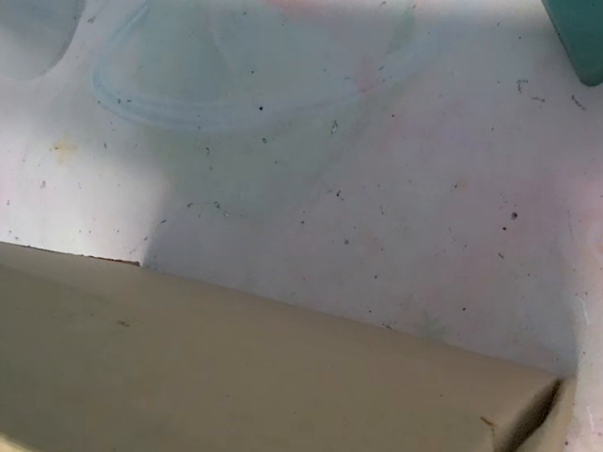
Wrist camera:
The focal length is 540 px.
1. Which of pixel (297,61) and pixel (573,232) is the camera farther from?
pixel (297,61)
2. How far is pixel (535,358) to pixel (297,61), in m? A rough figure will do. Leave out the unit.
0.22
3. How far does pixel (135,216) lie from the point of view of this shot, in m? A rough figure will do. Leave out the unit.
0.40
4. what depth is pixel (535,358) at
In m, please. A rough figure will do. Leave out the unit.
0.24
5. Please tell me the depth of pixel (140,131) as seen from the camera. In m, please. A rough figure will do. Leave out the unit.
0.41
